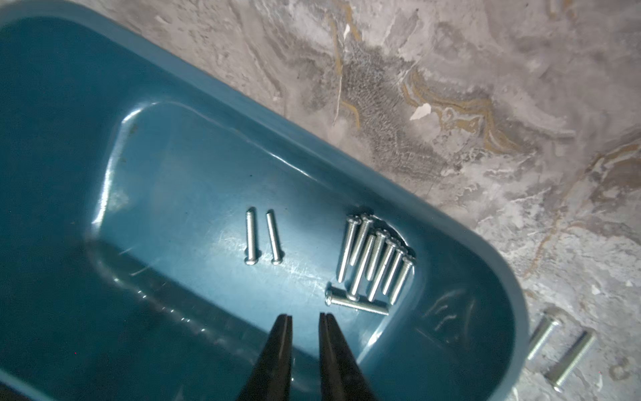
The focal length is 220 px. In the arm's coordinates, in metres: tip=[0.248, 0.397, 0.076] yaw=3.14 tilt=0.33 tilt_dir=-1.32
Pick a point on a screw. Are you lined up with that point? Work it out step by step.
Screw: pixel (335, 299)
Spot straight below the gripper: (318, 263)
Gap right in the picture ≈ 0.012 m
Gap up in the picture ≈ -0.023 m
Picture right, in the arm's axes = (cos(yaw), sin(yaw)) = (cos(3.14), sin(3.14)) = (-1.000, 0.002)
Picture up, in the arm's axes = (-sin(yaw), cos(yaw)) = (-0.002, -1.000)
Move = gap right × picture right + gap up × picture up = 0.012 × (-1.000, 0.002) + (-0.023) × (-0.002, -1.000) = (-0.012, 0.023) m
Goal = tip + move = (0.248, 0.397) + (-0.012, 0.023) = (0.236, 0.420) m
Distance to move = √((-0.012)² + 0.023²) = 0.026 m
Lined up (within 0.02 m)? 0.026 ≥ 0.02, so no
